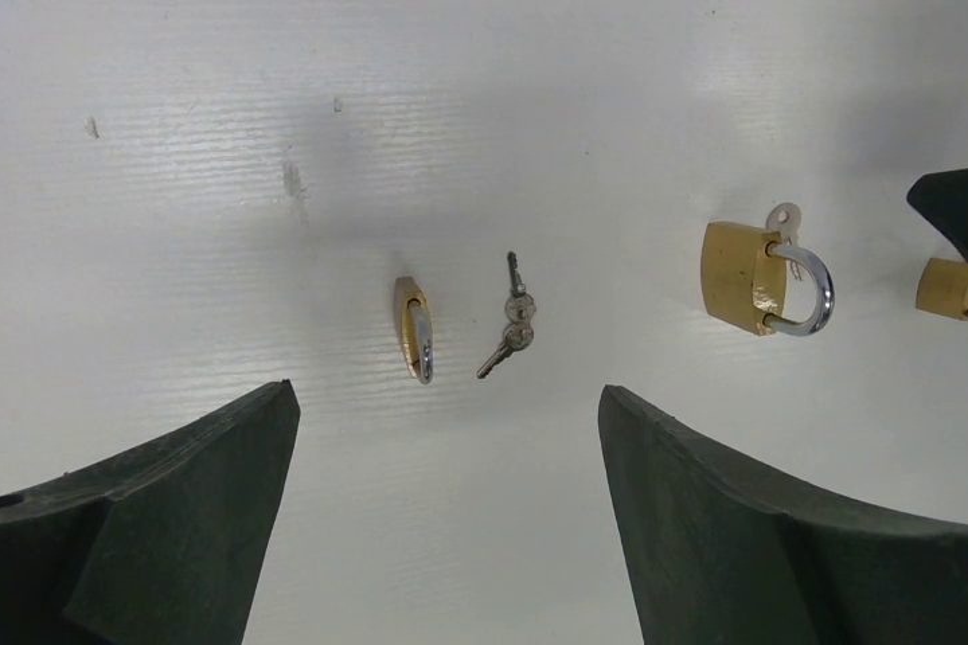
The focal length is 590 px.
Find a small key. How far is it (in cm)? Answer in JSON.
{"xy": [516, 335], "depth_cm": 27.8}
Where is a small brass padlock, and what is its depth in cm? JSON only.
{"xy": [746, 251], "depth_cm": 25.9}
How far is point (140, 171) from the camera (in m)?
0.226
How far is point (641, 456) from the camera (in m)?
0.113
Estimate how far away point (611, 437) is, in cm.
13.7
